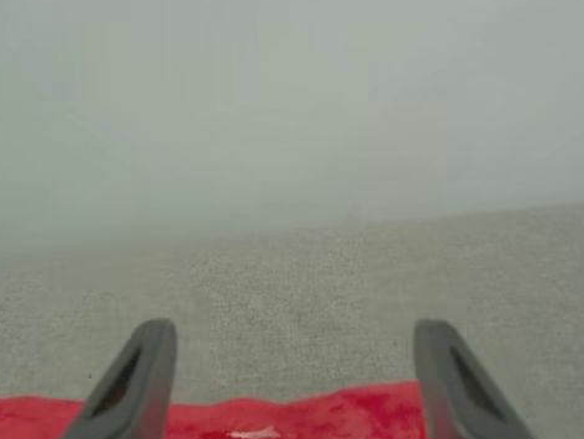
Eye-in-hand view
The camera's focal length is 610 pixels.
Query: Which is closer to where the photo was taken from, point 274,324 or the pale wall located at 241,51?
A. the pale wall located at 241,51
B. point 274,324
Result: B
Query: Which is closer to where the photo was taken from, point 264,273 or point 467,155?
A. point 264,273
B. point 467,155
Result: A
Query: Which is closer to where the photo was taken from, point 73,303 or point 498,105?
A. point 73,303
B. point 498,105
Result: A
Query: Which is closer to where the photo was taken from, point 33,64 or point 136,391?
A. point 136,391
B. point 33,64
Result: A
